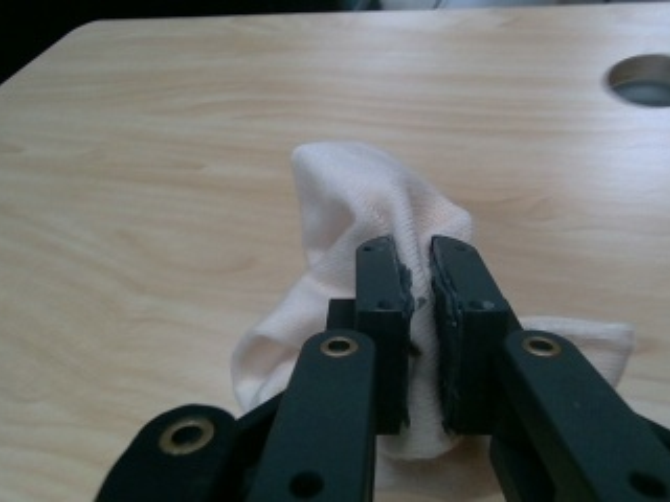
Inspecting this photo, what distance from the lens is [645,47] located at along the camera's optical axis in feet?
0.817

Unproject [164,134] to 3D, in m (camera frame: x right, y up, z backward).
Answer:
(-0.118, 0.081, -0.328)

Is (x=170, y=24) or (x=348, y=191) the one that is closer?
(x=348, y=191)

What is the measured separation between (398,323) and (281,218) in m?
0.174

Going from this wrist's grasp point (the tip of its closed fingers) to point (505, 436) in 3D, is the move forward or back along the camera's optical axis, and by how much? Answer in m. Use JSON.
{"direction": "back", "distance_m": 0.038}

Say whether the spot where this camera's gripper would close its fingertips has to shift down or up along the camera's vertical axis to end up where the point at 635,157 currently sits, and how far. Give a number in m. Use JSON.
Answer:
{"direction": "up", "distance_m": 0.053}

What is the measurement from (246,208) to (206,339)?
3.15 inches

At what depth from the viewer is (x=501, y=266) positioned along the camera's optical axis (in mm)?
189

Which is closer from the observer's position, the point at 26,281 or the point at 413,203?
the point at 413,203

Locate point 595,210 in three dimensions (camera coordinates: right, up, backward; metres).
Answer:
(0.117, 0.018, -0.193)

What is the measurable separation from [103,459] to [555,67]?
11.98 inches

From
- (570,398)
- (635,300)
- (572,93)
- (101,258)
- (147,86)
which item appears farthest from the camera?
(147,86)

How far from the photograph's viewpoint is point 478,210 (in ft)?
0.695

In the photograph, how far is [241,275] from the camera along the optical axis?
229 mm

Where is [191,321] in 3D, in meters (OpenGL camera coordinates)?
(-0.067, -0.033, -0.220)

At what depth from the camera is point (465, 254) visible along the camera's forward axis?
10.2cm

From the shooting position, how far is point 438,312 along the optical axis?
9.3cm

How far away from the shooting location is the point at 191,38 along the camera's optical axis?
0.416 metres

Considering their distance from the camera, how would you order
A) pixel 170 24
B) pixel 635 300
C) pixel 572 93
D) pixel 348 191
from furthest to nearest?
pixel 170 24 → pixel 572 93 → pixel 635 300 → pixel 348 191

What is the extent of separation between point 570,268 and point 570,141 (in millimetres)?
79

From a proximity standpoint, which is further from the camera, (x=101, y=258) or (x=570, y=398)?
(x=101, y=258)

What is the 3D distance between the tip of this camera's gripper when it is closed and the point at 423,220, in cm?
3.3

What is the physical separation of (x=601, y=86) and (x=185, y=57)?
0.323 metres

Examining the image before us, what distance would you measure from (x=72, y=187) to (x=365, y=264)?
11.49 inches

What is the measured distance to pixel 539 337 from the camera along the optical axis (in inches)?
2.86

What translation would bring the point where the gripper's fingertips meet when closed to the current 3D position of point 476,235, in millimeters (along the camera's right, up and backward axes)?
(46, 16, -92)

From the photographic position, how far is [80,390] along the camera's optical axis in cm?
21.4
